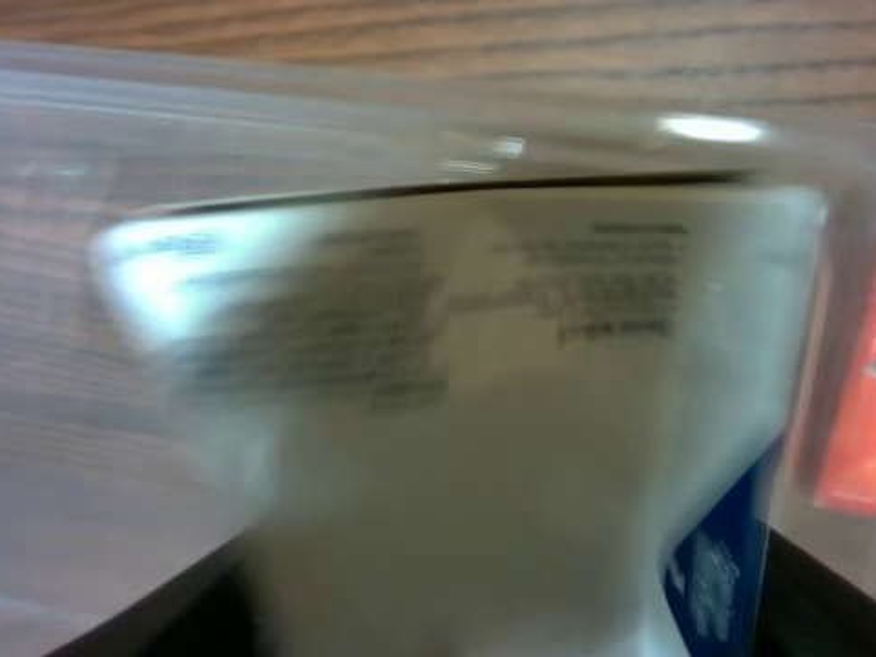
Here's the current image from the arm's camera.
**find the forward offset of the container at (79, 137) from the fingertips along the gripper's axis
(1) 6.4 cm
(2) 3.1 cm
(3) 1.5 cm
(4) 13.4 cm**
(4)

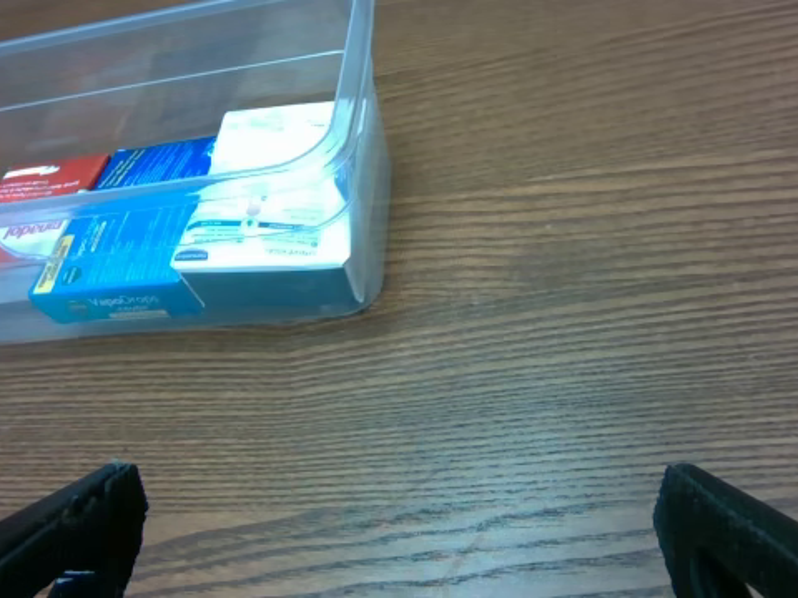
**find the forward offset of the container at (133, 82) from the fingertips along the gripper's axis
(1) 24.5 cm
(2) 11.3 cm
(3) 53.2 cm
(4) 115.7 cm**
(1)

